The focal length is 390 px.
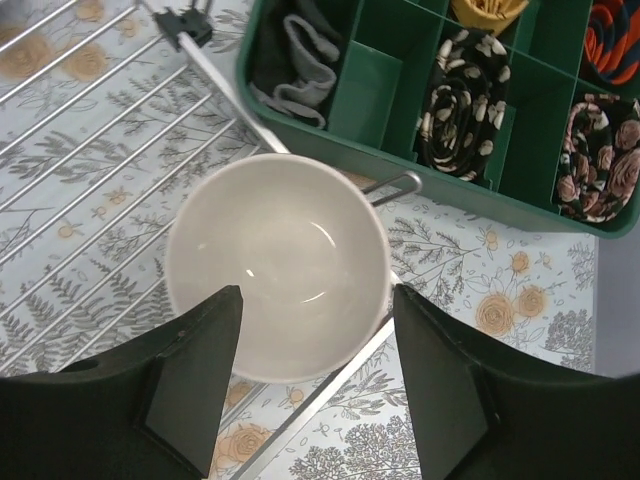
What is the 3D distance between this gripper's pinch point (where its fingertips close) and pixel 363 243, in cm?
6.3

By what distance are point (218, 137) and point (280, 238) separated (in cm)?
12.3

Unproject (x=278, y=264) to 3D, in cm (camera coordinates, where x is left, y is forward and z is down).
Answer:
(2.4, 22.5, 1.1)

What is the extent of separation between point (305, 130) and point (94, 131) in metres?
0.163

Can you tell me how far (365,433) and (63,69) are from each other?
361mm

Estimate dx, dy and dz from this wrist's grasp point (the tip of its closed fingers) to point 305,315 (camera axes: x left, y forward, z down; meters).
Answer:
(0.007, 0.072, 0.021)

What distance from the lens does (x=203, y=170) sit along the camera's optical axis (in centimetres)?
29.9

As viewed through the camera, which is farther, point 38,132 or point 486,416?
point 38,132

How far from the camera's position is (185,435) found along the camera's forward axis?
9.0 centimetres

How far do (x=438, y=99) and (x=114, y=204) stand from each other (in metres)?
0.256

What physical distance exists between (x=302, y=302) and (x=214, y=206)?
0.073 meters

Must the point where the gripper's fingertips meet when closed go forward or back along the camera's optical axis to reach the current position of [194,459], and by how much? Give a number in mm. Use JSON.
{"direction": "back", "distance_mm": 53}

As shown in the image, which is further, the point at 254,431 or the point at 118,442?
the point at 254,431

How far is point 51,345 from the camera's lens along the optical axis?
0.271 meters

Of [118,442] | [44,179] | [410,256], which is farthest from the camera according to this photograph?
[410,256]

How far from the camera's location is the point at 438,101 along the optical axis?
0.305 m

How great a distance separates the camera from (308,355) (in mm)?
205

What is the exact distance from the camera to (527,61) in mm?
292

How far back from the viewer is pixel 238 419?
0.300 m

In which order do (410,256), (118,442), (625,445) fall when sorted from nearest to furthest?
(625,445)
(118,442)
(410,256)

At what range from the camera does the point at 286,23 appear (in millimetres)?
239

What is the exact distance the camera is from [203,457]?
0.336 ft

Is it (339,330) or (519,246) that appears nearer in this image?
(339,330)

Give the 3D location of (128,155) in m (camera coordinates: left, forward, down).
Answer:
(0.141, 0.286, -0.065)

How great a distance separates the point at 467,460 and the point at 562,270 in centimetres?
36.2

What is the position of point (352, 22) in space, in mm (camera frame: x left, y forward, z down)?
(-21, 260, -148)

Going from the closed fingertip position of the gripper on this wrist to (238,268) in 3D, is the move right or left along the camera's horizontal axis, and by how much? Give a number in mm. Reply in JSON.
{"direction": "left", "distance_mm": 44}
